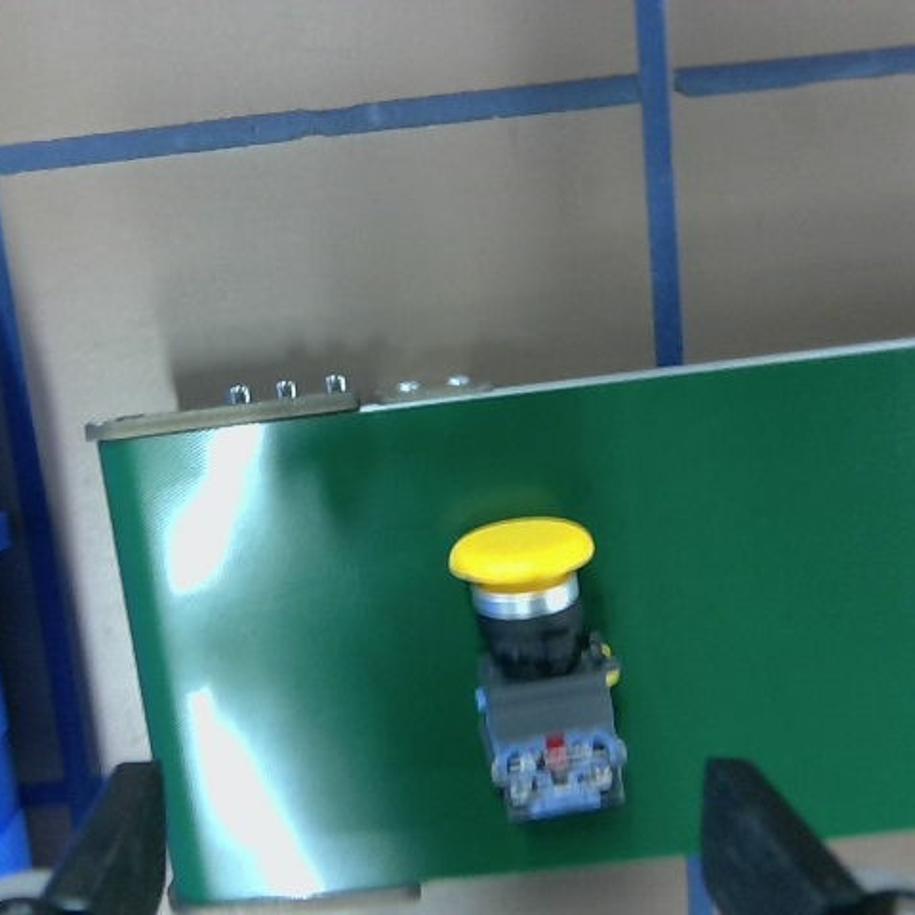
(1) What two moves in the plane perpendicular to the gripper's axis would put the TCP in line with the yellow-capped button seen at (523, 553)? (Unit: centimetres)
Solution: Go 3.0 cm right and 2.1 cm up.
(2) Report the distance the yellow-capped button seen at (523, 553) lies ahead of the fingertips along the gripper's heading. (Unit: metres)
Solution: Something like 0.094 m.
